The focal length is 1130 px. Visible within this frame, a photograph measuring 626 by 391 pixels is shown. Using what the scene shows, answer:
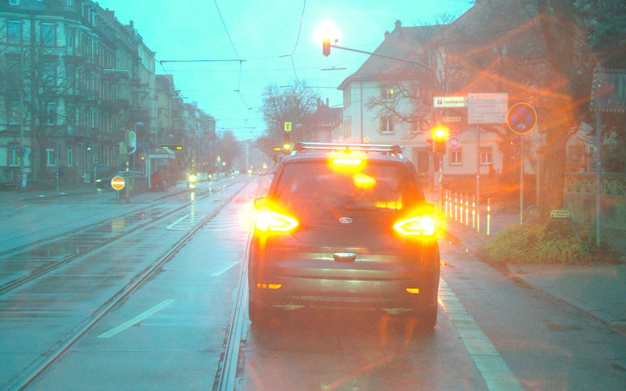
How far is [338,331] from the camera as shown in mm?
10646

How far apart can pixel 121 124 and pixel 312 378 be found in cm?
4475

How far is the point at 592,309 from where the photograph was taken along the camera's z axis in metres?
13.4

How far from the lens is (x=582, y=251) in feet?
62.6

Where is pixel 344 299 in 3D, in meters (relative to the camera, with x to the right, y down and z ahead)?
(0.29, 0.94, 10.30)

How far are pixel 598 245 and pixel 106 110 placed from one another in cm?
3603

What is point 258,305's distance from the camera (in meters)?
10.3

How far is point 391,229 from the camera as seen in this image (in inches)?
408

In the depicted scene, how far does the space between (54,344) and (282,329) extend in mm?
2032

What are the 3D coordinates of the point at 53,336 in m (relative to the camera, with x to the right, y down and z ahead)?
(-2.41, 1.30, 10.56)

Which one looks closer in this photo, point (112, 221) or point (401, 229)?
point (401, 229)

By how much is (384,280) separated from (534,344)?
156 cm

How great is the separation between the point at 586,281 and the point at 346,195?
7.46m

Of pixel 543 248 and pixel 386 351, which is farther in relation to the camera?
pixel 543 248

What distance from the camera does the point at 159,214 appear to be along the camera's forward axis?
52.4 m

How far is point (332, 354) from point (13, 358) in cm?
271

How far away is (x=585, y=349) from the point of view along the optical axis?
1045 cm

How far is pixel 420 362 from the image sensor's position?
941 centimetres

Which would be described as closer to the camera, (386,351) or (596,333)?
(386,351)

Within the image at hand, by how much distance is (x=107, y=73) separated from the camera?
5198 cm

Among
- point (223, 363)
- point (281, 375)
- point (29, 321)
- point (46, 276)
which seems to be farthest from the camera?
point (46, 276)

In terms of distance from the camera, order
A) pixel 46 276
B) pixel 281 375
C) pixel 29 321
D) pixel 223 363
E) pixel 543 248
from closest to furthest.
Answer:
1. pixel 281 375
2. pixel 223 363
3. pixel 29 321
4. pixel 543 248
5. pixel 46 276

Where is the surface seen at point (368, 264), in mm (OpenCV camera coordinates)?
(499, 622, 10284)
